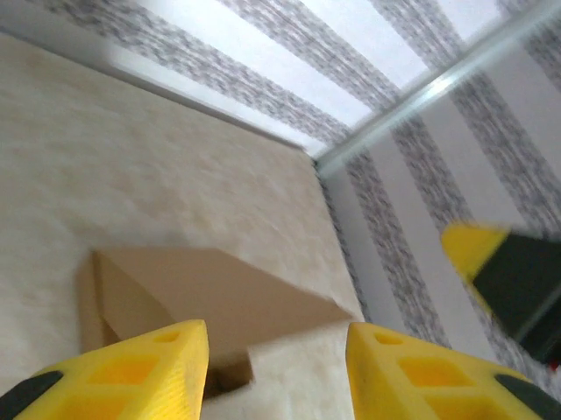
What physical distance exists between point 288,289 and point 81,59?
449 millimetres

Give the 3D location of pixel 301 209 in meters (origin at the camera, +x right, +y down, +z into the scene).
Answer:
(0.054, -0.007, 0.688)

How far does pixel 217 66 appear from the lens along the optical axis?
56.6cm

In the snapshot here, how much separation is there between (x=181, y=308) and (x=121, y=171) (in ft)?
0.912

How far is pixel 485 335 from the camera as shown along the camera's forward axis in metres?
0.576

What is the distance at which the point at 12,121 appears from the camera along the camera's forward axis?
14.69 inches

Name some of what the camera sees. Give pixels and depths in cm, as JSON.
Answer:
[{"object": "box", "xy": [202, 293], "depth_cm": 26.1}]

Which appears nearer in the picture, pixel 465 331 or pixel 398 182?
pixel 465 331

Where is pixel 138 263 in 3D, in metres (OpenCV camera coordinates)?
(-0.119, 0.044, 0.299)

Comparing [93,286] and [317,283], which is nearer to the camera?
[93,286]

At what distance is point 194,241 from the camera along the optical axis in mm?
467

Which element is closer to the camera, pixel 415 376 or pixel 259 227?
pixel 415 376

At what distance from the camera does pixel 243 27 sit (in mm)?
517

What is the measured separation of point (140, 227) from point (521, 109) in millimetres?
645

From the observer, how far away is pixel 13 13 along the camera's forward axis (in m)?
0.425

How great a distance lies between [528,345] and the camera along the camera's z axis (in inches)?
6.60

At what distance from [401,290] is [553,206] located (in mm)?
294

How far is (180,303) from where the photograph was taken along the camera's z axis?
9.17 inches
